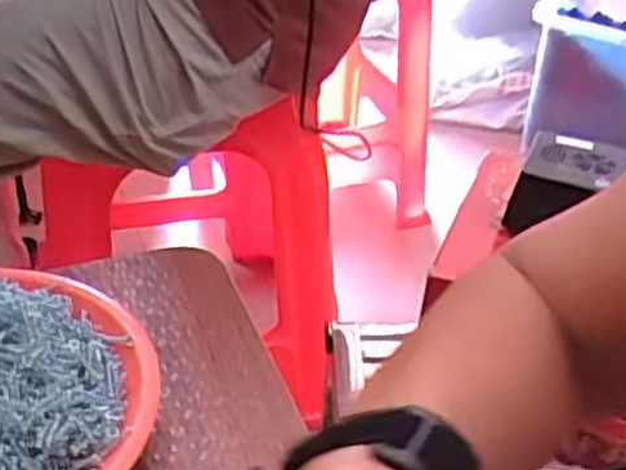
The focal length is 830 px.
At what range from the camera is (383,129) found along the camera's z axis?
1356 mm

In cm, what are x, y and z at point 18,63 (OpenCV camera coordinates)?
(-25.3, -14.7, 71.2)

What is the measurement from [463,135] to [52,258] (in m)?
0.790

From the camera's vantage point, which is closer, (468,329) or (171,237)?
(468,329)

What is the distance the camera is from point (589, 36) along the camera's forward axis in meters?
1.525

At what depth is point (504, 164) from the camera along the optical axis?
2.417 feet

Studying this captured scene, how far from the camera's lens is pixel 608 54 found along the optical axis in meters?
1.560

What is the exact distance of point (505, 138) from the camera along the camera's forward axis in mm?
1660

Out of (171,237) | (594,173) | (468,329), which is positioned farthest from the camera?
(171,237)

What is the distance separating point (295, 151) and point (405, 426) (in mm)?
670

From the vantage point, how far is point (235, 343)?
427 mm

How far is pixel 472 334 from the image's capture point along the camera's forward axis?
1.047ft

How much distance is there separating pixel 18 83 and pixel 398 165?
0.790m

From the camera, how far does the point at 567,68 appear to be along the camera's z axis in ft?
5.082

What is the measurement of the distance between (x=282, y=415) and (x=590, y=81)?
1.329 meters

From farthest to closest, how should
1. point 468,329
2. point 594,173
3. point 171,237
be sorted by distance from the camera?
point 171,237 → point 594,173 → point 468,329

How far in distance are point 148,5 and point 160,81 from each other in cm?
6.2

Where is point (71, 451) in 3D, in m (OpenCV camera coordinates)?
(-0.099, 0.089, 0.325)

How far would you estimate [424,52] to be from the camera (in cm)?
145.4

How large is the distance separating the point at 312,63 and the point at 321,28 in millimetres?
35

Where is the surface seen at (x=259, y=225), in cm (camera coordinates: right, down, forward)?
(-8.0, -1.1, 122.6)
